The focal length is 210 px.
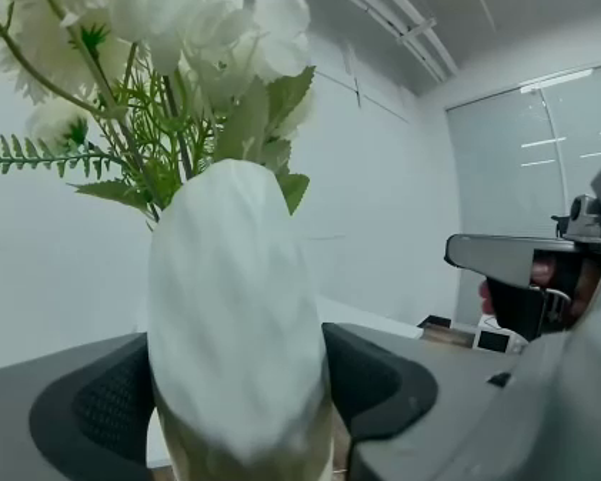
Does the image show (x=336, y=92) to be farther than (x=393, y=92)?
No

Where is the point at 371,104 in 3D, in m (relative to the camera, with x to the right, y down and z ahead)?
(0.747, -1.275, 1.883)

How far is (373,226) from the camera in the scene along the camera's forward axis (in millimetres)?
1808

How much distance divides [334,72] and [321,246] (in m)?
1.46

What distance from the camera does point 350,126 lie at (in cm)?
163.5

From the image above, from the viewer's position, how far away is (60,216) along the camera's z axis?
53.4cm

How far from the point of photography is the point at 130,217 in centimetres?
72.6

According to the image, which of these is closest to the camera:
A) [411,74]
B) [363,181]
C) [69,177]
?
[69,177]

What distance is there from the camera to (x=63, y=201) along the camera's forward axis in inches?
21.16

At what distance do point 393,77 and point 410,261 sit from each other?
2206 millimetres

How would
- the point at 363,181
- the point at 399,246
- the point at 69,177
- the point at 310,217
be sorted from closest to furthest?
the point at 69,177 → the point at 310,217 → the point at 363,181 → the point at 399,246

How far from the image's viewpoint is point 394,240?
2.06m

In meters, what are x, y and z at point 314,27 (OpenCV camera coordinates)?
(0.251, -1.881, 1.452)

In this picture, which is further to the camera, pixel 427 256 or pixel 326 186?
pixel 427 256

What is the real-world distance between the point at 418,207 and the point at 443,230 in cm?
81.2

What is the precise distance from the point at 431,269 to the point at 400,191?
1274 millimetres

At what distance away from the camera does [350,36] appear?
70.31 inches

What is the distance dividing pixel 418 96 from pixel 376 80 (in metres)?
1.20

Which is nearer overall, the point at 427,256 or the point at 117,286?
the point at 117,286

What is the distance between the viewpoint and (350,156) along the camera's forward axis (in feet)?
5.31

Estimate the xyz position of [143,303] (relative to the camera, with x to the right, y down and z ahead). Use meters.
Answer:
(-0.671, 0.299, 0.773)

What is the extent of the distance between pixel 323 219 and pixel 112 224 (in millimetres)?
1193

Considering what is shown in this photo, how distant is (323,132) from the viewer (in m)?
1.43
